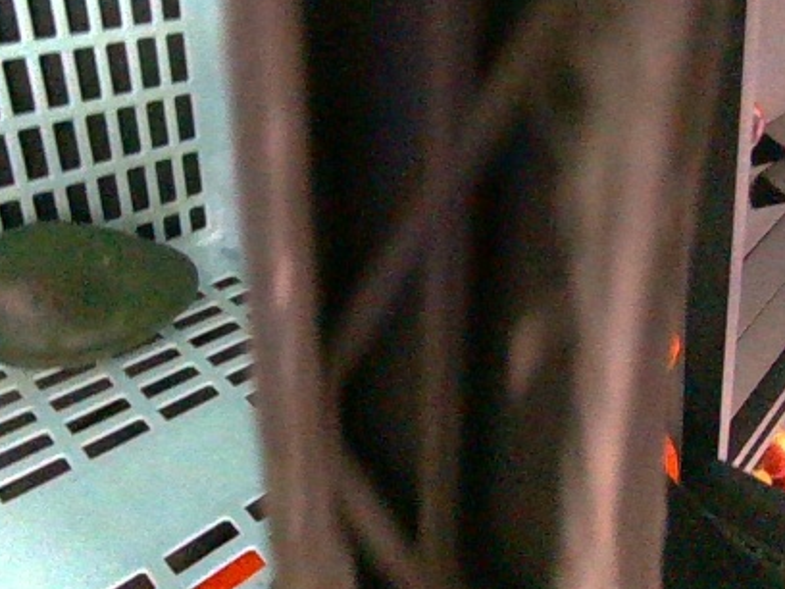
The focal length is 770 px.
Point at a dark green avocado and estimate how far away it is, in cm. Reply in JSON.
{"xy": [66, 299], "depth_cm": 28.3}
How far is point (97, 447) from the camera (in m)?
0.274
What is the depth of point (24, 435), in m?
0.276
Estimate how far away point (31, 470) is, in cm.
26.3
